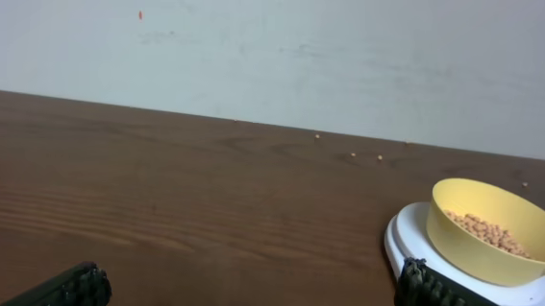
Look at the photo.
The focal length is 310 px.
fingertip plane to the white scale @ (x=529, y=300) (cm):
12.3
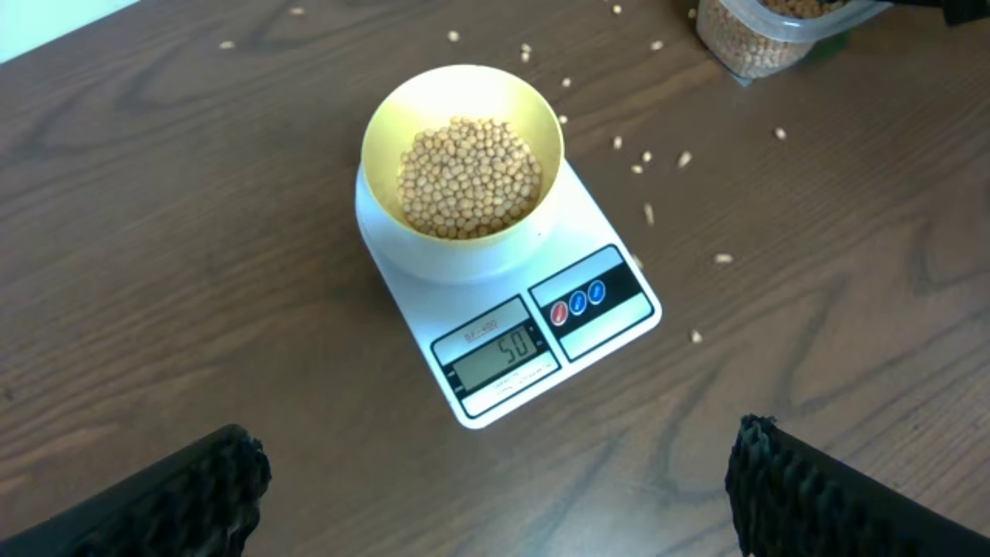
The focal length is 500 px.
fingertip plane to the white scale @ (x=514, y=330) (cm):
20.8
